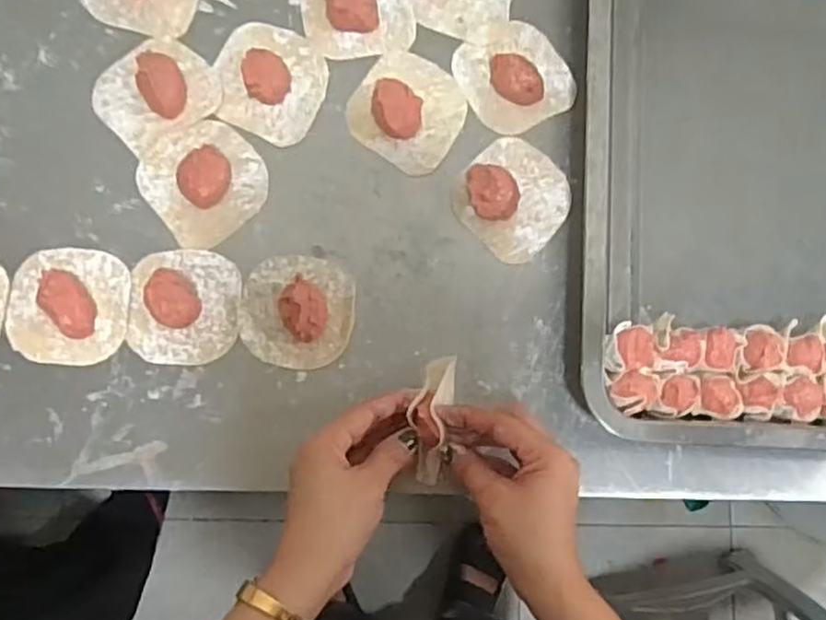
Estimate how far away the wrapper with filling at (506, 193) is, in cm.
51.2
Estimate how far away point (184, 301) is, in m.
0.467
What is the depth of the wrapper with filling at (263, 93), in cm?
50.1
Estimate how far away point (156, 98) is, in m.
0.484
